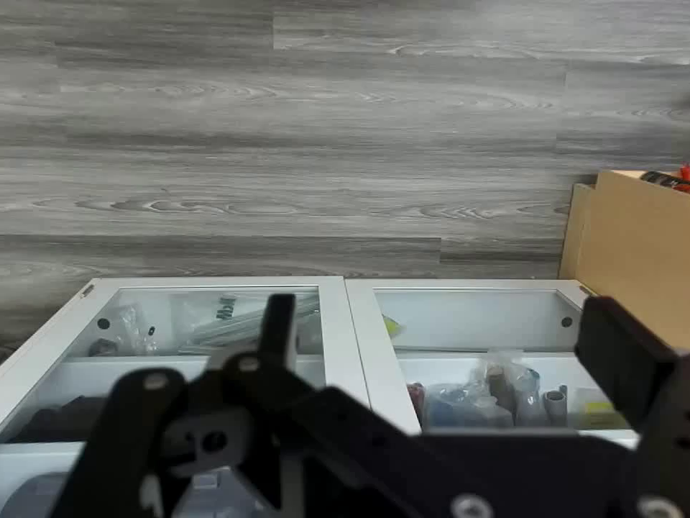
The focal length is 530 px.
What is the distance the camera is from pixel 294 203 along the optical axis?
54.75 inches

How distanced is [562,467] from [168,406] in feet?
0.232

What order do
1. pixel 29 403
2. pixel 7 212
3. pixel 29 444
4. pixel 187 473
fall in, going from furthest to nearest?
pixel 7 212 → pixel 29 403 → pixel 29 444 → pixel 187 473

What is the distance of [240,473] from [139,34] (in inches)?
52.56

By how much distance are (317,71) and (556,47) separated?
1.963 feet

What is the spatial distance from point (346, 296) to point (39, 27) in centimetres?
93.8

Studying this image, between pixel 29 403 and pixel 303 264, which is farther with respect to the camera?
pixel 303 264

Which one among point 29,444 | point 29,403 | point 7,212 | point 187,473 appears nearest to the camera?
point 187,473

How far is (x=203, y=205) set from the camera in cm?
137.1

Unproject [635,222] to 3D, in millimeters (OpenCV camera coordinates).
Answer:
(650, -81, 1185)

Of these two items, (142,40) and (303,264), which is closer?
(142,40)

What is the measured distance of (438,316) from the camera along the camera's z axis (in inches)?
54.09

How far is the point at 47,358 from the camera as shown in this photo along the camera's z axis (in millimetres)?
926

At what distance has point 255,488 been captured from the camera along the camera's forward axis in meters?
0.110

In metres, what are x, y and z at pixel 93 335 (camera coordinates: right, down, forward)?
(-0.570, 0.173, 1.188)

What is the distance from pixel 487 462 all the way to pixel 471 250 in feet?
4.678

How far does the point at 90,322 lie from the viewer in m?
1.102

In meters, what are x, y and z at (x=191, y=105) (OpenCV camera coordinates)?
(-0.376, -0.376, 1.290)

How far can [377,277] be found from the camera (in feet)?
4.837

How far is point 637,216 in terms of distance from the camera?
1.180 metres

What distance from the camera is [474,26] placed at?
1285mm

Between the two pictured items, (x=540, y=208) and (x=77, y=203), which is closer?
(x=77, y=203)

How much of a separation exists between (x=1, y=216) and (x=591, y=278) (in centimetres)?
151.3
